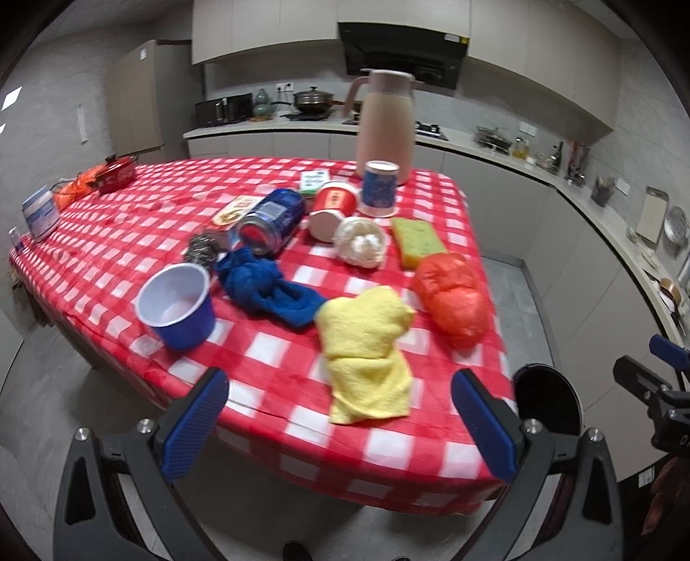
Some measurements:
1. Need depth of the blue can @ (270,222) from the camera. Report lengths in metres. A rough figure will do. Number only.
0.30
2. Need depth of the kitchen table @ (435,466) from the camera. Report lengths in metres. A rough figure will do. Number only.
0.16
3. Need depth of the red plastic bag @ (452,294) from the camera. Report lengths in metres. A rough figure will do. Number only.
0.24
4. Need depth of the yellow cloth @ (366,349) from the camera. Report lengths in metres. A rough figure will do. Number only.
0.20
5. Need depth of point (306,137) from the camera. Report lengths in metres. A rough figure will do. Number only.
1.60
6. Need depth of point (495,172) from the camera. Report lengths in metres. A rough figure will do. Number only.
1.40
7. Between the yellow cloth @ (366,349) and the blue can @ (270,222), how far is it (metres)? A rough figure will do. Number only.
0.19
